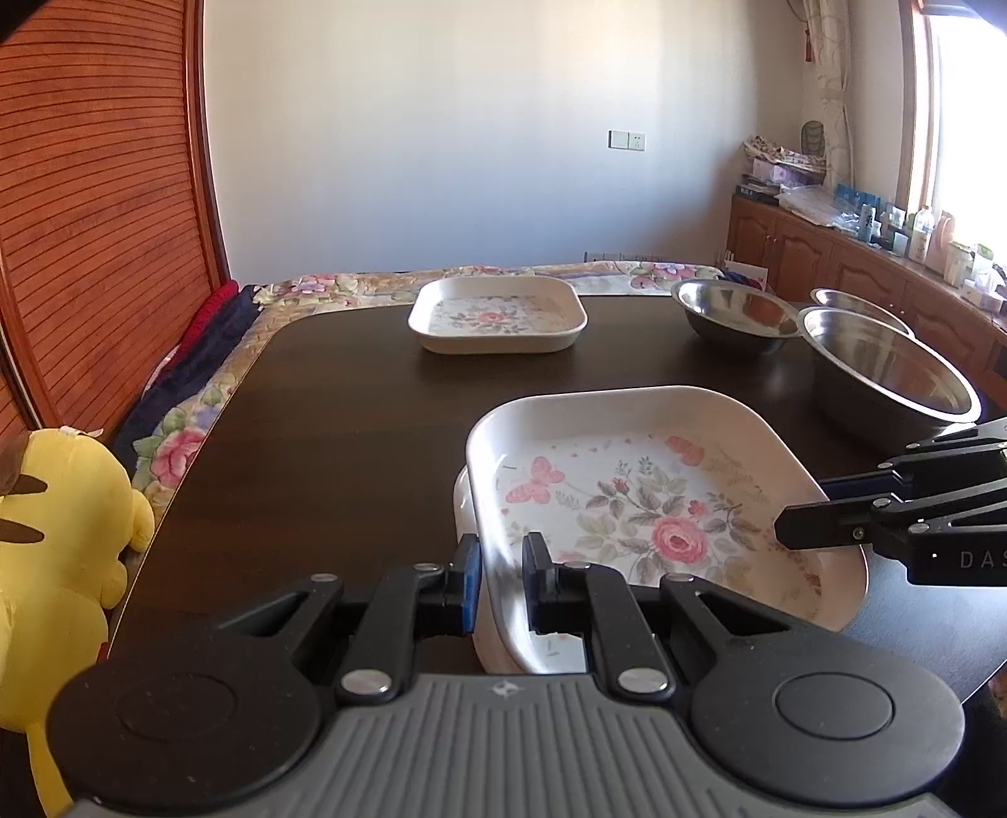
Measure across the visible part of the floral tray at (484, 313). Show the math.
Real size: about 15.3 cm
Edges: (409, 316), (584, 313)
Size in the image = sqrt((584 - 409)^2 + (316 - 313)^2) = 175 px
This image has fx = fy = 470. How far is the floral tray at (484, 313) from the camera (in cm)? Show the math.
Distance = focal length * real size / size in the image = 470 * 15.3 / 175 = 41.1 cm
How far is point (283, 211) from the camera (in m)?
1.80
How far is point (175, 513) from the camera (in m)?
0.23
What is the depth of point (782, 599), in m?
0.15
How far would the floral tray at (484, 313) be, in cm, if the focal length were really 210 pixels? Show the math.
Distance = focal length * real size / size in the image = 210 * 15.3 / 175 = 18.4 cm
